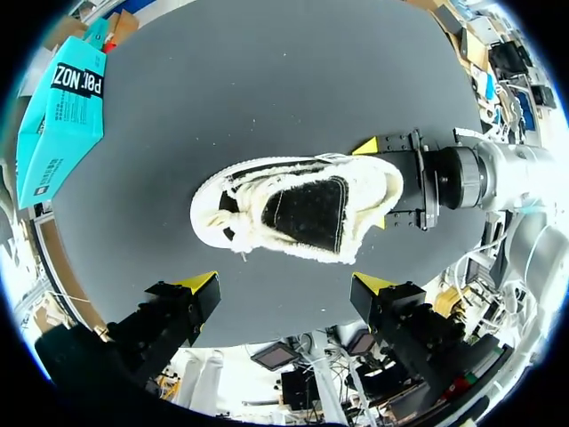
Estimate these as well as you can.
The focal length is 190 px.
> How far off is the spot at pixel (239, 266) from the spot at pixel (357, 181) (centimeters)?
20.0 cm
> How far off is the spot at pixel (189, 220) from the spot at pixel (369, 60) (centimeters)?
36.6 cm
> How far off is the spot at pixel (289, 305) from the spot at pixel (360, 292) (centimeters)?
22.3 cm
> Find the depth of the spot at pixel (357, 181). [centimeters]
22.5 cm
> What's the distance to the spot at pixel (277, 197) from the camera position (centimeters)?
15.8 cm
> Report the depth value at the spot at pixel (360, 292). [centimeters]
9.2 cm
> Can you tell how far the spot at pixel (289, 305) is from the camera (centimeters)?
28.1 cm
